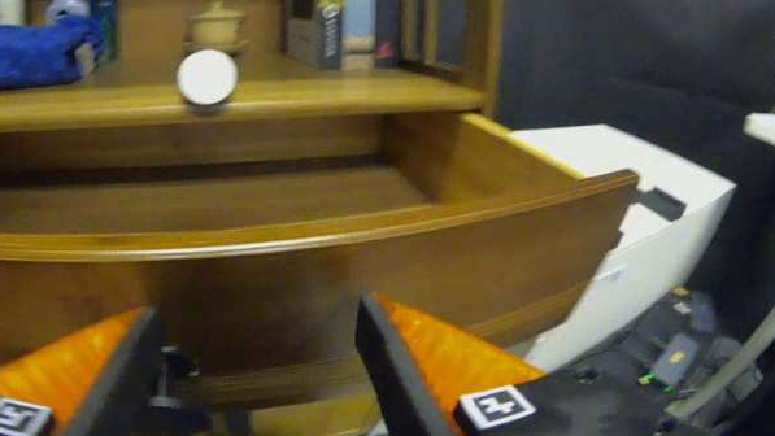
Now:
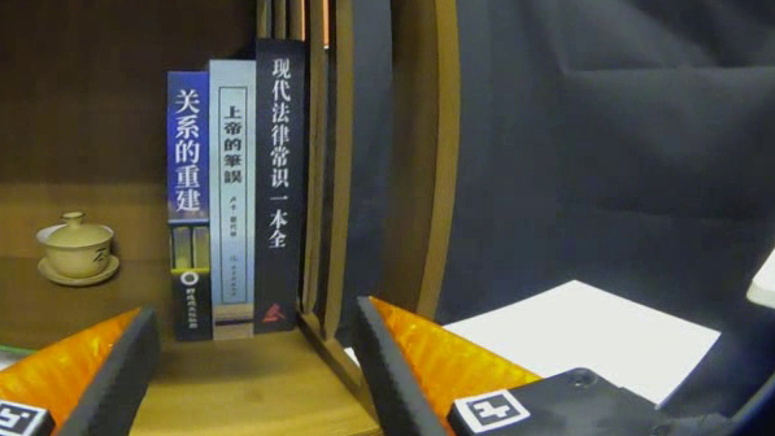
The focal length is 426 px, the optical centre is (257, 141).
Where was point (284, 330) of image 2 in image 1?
[393, 67]
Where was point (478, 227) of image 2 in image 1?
[516, 90]
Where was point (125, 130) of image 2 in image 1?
out of view
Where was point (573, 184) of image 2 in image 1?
[597, 59]
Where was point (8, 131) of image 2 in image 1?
out of view
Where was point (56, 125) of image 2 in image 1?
out of view
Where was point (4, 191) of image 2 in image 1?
out of view
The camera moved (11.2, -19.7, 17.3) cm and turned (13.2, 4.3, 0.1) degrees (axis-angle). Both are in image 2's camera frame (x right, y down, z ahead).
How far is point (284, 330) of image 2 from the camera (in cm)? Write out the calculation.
In image 1: (393, 67)
Lens distortion: too large to triangulate
Depth by eye ≈ 37.8 cm
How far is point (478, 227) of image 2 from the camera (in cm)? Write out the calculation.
In image 1: (516, 90)
Lens distortion: too large to triangulate
Depth by eye ≈ 112.7 cm
